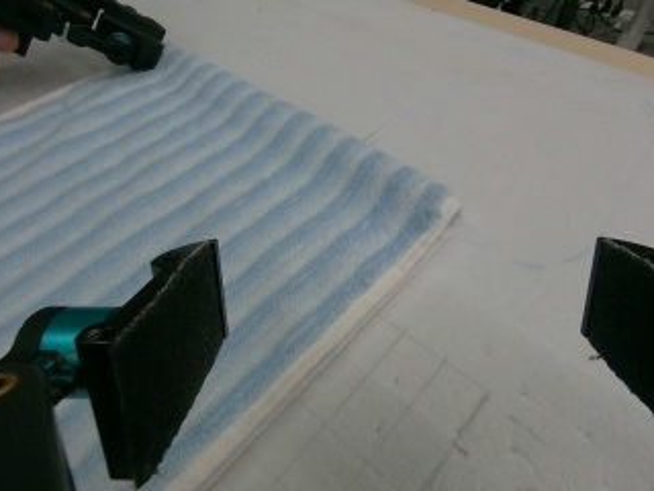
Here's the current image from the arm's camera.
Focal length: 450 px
Q: How far back is pixel (648,449) relative to pixel (197,260), as seen by the camera?
A: The camera's distance to pixel (648,449) is greater than its distance to pixel (197,260) by 52 millimeters.
Q: How far into the scene is pixel (139,348), counting from the camera?
A: Pixel (139,348) has a depth from the camera of 70 millimeters.
Q: How much larger is the depth of pixel (244,80) than that of pixel (313,426)?
A: The depth of pixel (244,80) minus the depth of pixel (313,426) comes out to 151 millimeters.
Q: Hey, which is nearer the camera, pixel (426,58) or pixel (213,291)?
A: In this photo, of pixel (426,58) and pixel (213,291), the one closer to the camera is pixel (213,291).
Q: How far is pixel (197,260) from pixel (139,348)?
A: The Euclidean distance from pixel (197,260) to pixel (139,348) measures 26 millimeters.
Q: Estimate the distance that separates pixel (244,80) and pixel (648,449).
A: The segment joining pixel (244,80) and pixel (648,449) has a length of 298 millimeters.
Q: Could you work out the distance between pixel (213,291) and pixel (426,58)?
A: Pixel (426,58) lies at a distance from pixel (213,291) of about 280 millimeters.
